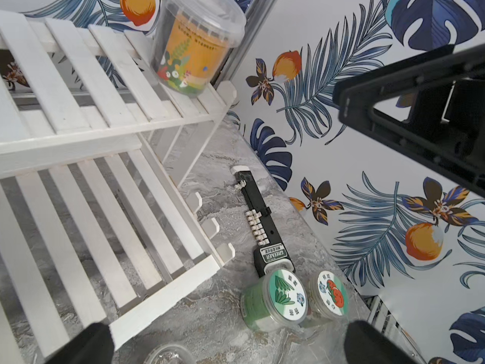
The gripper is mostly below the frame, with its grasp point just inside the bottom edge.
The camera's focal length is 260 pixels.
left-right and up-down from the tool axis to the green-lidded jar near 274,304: 70 mm right; 236 mm down
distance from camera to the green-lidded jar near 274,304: 397 mm
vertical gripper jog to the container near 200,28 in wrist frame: 103 mm up
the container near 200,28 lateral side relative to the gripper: left
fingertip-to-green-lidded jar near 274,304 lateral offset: 70 mm right
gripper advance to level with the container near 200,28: 148 mm
